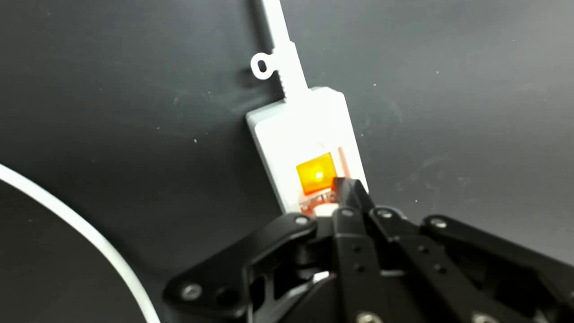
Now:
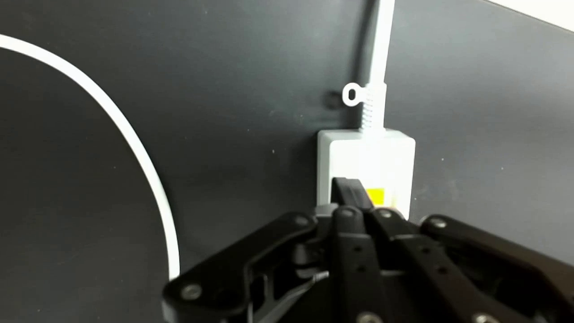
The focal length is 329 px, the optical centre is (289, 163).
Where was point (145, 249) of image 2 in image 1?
[105, 288]
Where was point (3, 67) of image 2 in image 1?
out of view
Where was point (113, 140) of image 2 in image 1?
[14, 193]
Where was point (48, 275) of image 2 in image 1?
out of view
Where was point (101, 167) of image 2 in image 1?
[15, 225]
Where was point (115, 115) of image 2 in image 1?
[2, 165]
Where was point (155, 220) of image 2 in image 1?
[102, 255]
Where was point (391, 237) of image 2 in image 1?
on the gripper
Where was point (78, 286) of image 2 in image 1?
out of view
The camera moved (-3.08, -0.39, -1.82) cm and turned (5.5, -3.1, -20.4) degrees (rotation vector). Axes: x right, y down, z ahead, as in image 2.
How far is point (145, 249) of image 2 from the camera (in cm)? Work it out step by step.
Same point in image 1: (105, 288)
Lens distortion: small
Without the rotation = (105, 288) rotated by (-5.5, 3.1, 20.4) degrees = (85, 250)
Parallax in x = 85 − 145 = -60 px
Pixels from centre = 85 − 289 = -204 px
Depth = (focal length × move right − pixels from centre × move ahead) / parallax = (329 × (-3.08) − (-204) × (-1.82)) / (-60) = (-1013.32 − 371.28) / (-60) = -1384.6 / (-60) = 23.1 cm
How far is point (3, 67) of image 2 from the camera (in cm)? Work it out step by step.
Same point in image 1: out of view, so can't triangulate
Depth ≈ 19.4 cm
